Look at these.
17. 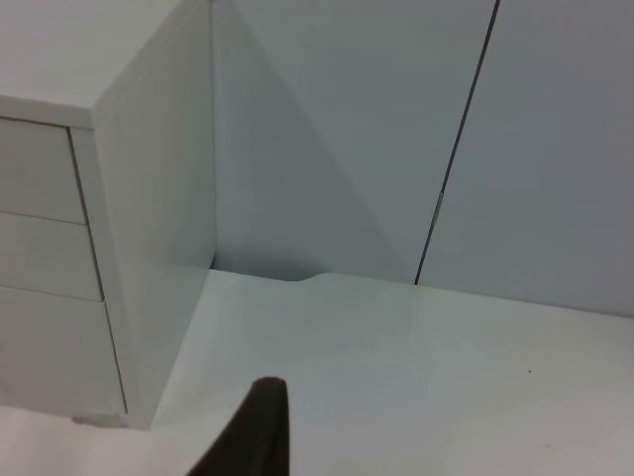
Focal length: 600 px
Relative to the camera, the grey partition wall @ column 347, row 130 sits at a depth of 63 centimetres.
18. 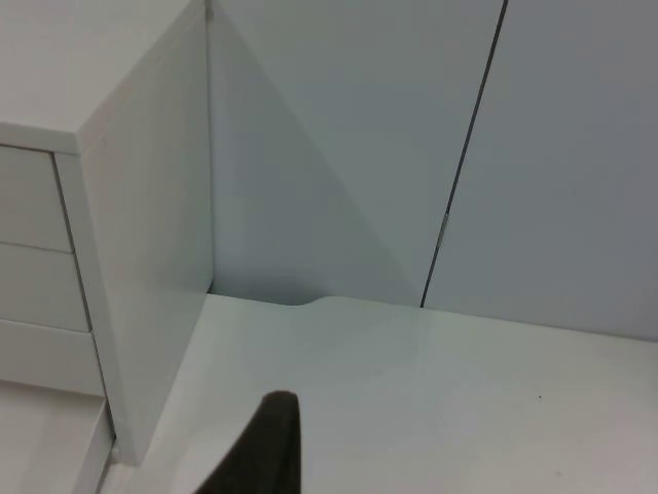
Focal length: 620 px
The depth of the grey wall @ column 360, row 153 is 63 centimetres.
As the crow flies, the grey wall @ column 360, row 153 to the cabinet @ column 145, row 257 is 25 centimetres.
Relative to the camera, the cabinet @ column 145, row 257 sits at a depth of 49 centimetres.
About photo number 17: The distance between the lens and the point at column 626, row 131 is 59 centimetres.
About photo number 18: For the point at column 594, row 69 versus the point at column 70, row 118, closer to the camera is the point at column 70, row 118.
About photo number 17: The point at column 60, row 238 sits 41 centimetres from the camera.
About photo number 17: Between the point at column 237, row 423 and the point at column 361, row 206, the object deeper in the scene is the point at column 361, row 206.
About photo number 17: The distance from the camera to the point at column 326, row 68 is 58 centimetres.
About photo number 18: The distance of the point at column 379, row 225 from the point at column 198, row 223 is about 19 centimetres.
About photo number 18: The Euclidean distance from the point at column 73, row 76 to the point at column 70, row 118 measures 6 centimetres.
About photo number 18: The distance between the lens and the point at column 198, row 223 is 64 centimetres.
